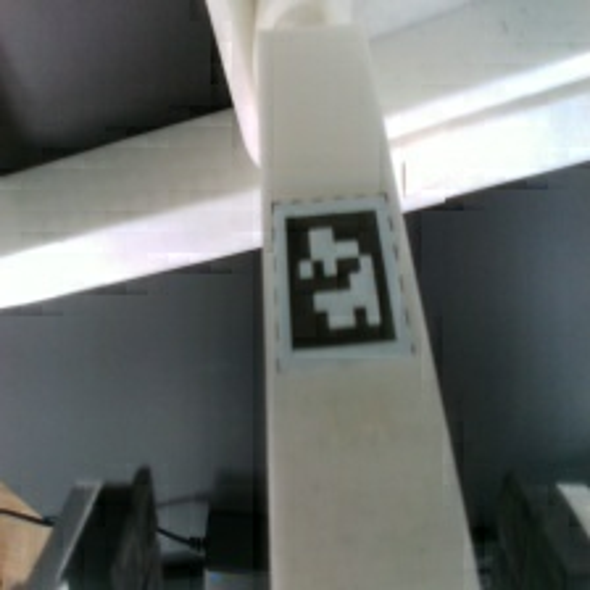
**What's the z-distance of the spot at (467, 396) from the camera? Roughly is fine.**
304 millimeters

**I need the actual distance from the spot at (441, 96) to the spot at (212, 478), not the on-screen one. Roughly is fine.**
289 millimeters

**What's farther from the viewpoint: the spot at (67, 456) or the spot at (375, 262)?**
The spot at (67, 456)

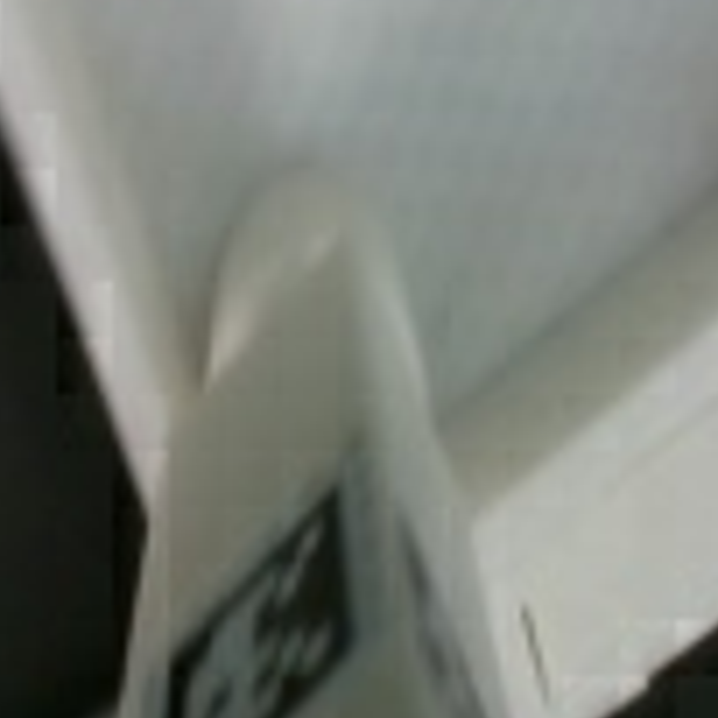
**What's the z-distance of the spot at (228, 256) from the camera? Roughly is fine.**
182 millimeters

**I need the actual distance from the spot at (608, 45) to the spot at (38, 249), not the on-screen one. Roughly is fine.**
96 millimeters

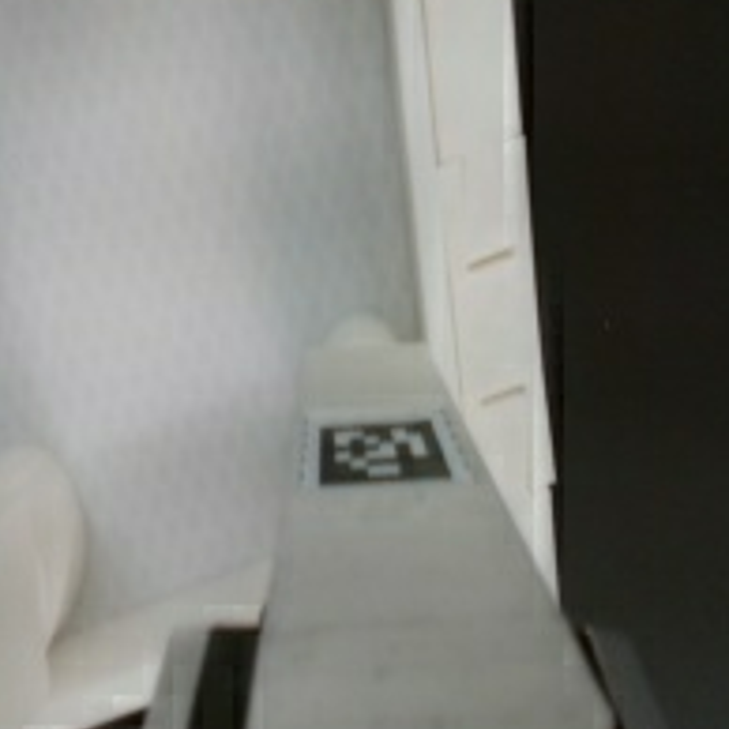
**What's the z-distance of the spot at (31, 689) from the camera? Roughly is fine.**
146 millimeters

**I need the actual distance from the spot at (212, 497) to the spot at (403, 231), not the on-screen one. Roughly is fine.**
74 millimeters

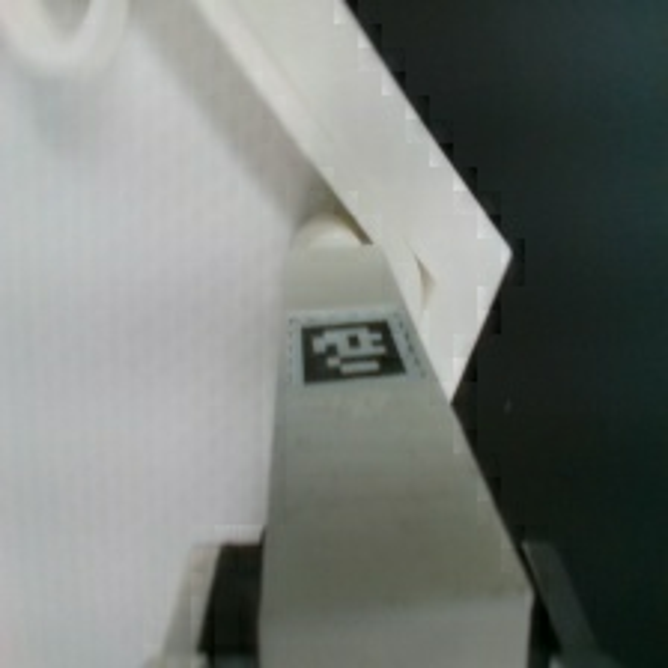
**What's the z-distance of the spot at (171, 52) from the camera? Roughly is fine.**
163 millimeters

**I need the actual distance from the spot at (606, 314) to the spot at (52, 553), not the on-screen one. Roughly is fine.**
234 millimeters

